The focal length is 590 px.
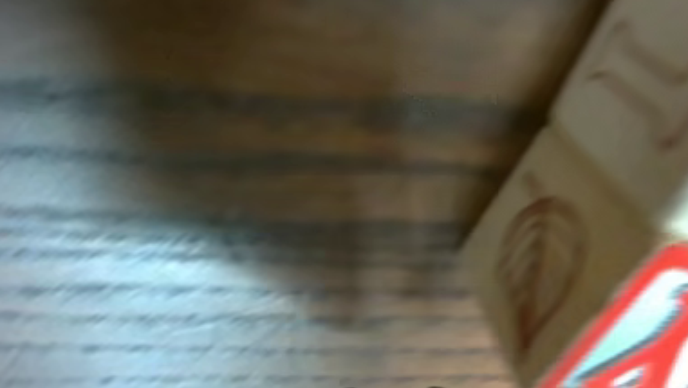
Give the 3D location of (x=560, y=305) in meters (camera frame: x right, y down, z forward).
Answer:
(0.028, 0.014, 0.073)

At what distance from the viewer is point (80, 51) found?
0.238ft

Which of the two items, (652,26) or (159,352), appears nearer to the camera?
(652,26)

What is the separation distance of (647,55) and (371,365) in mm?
73

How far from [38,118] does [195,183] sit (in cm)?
2.1

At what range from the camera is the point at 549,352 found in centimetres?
7.3

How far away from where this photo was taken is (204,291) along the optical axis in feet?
0.314

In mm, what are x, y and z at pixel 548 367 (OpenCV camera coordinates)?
(26, 22, 73)

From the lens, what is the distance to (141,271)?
92 millimetres

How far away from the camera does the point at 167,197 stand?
3.35 inches

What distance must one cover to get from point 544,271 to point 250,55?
0.157 feet

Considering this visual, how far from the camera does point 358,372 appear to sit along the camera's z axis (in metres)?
0.112

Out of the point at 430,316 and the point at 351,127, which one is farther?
the point at 430,316

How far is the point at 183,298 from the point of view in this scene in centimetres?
9.6

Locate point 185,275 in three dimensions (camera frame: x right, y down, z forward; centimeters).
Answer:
(-2.5, 1.3, 9.3)

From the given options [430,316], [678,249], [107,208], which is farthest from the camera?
[430,316]

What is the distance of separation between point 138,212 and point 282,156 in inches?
0.88

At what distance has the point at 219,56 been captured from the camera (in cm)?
7.5

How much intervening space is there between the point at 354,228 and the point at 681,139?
49mm

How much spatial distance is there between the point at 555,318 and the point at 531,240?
12 mm

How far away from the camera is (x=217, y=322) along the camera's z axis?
100 millimetres

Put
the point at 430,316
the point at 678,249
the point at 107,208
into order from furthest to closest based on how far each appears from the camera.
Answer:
1. the point at 430,316
2. the point at 107,208
3. the point at 678,249
